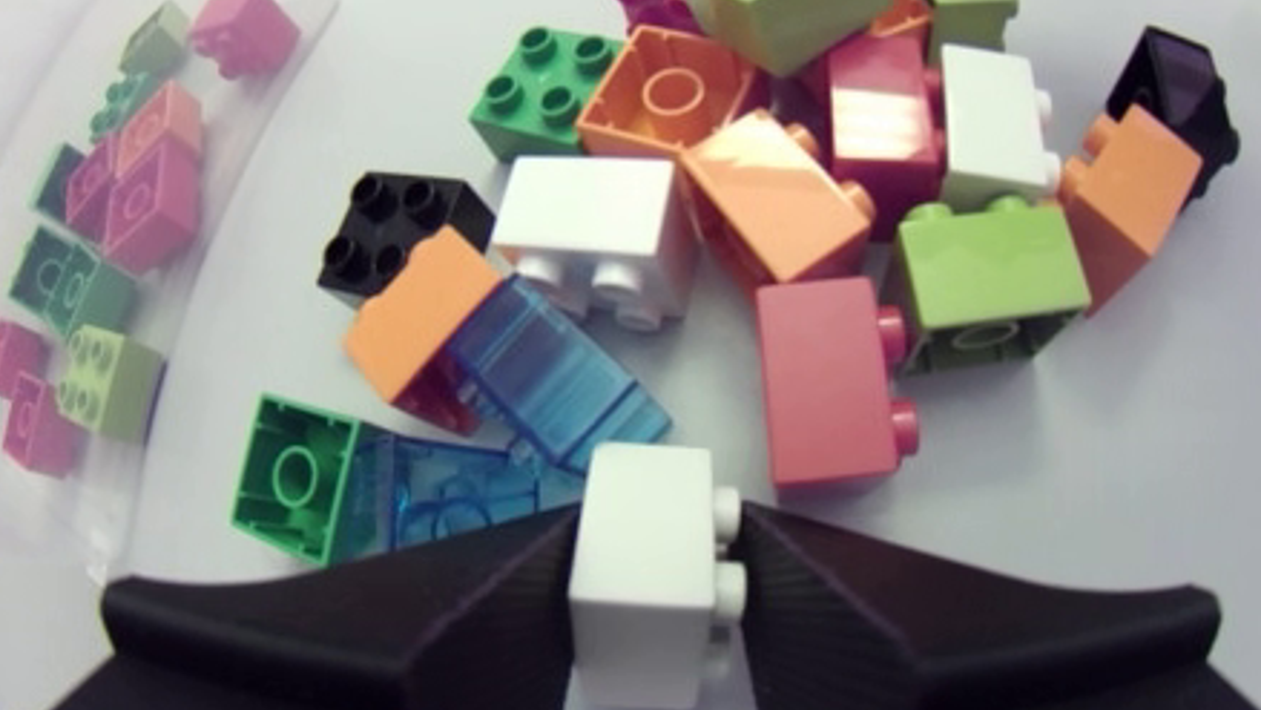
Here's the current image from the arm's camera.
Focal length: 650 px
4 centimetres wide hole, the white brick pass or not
Yes
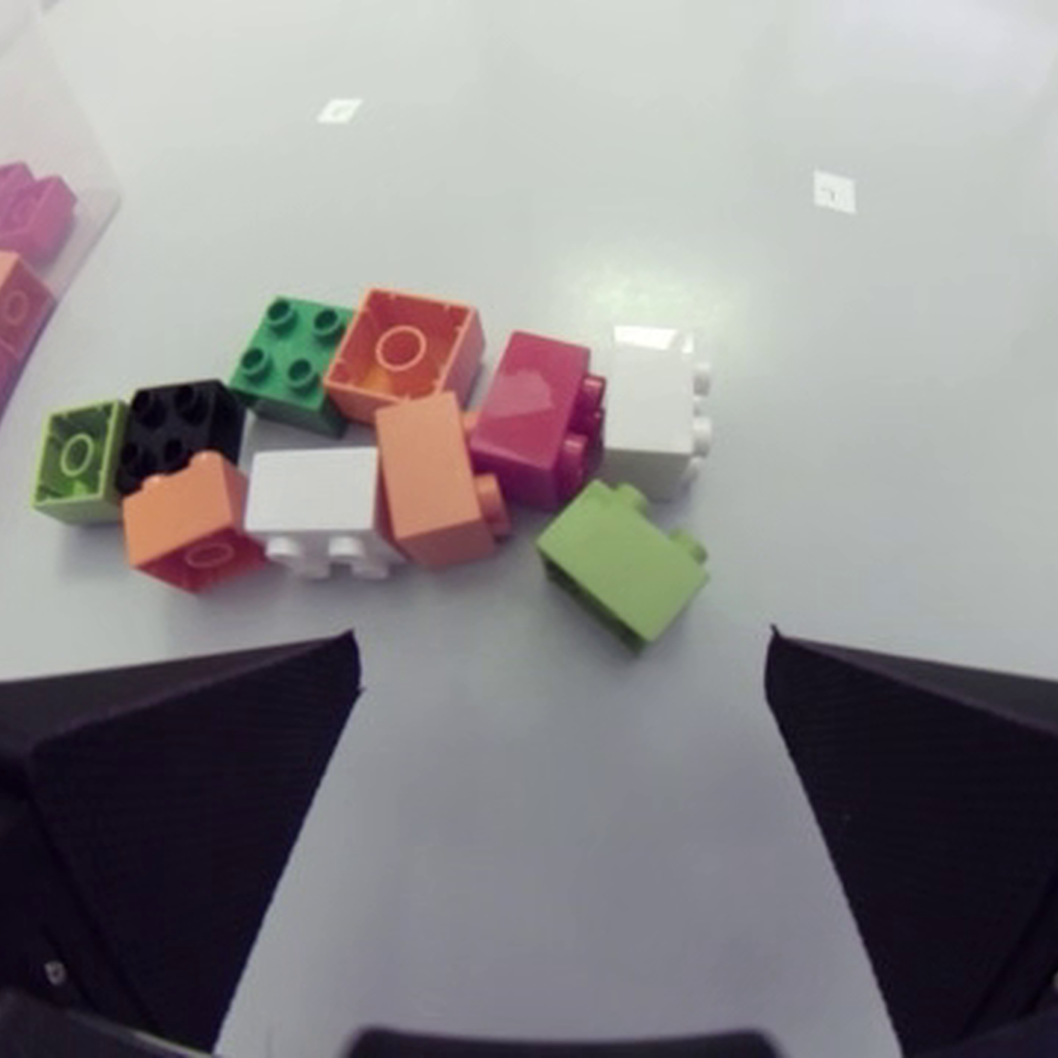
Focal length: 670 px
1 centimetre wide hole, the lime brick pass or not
No
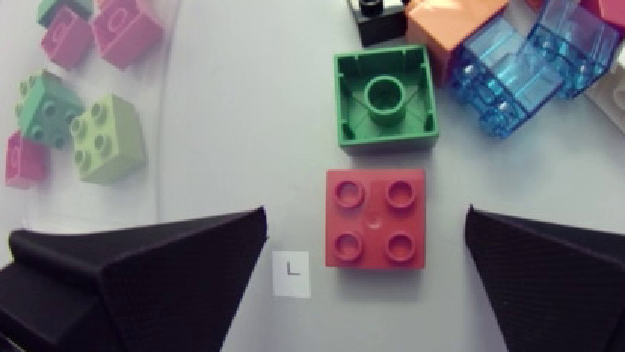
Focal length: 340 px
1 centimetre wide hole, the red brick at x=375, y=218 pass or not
No
